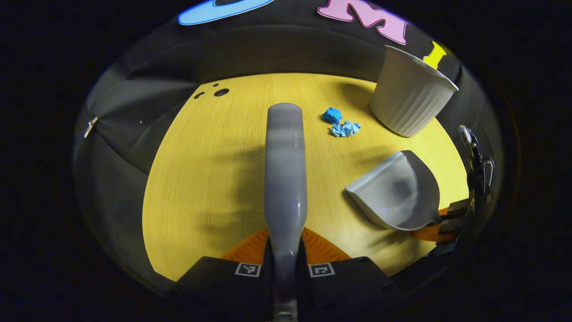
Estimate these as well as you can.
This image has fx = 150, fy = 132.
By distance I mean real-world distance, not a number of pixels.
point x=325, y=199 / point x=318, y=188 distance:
2.3 cm
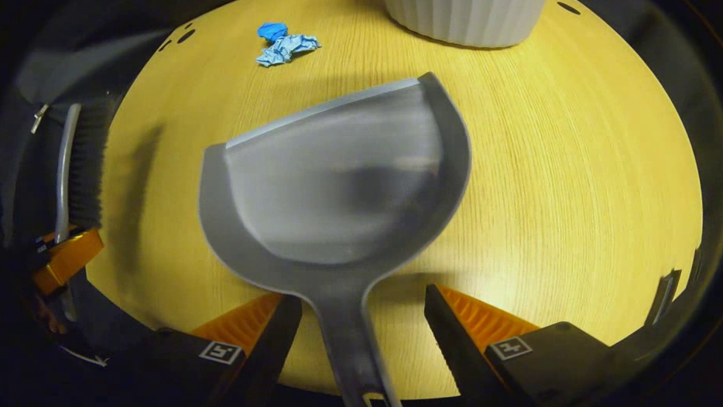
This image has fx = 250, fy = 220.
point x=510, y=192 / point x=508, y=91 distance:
10.4 cm
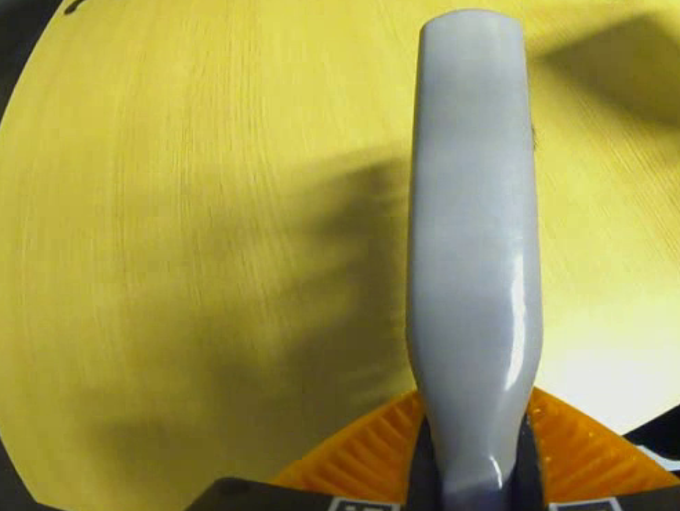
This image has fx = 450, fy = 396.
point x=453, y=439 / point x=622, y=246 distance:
18.2 cm
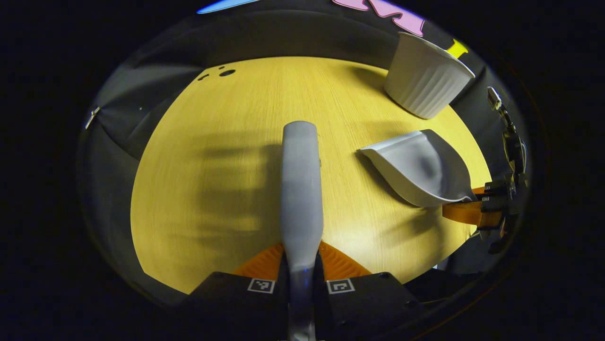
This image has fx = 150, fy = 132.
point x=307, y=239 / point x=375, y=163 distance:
15.2 cm
